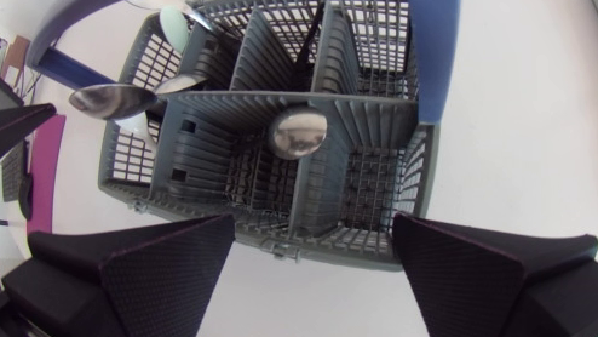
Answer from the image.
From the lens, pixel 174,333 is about 5.9 cm away.
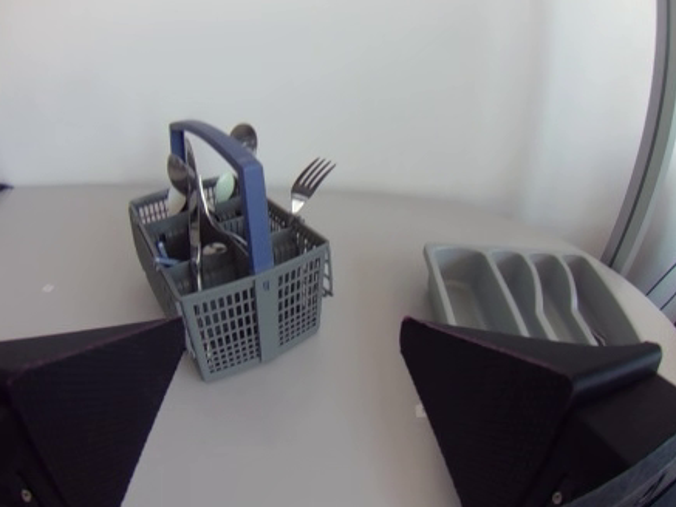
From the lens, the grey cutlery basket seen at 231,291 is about 27.5 cm away.
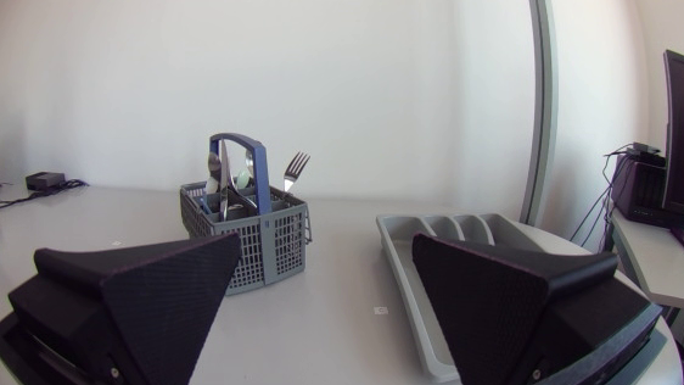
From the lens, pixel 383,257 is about 49.4 cm away.
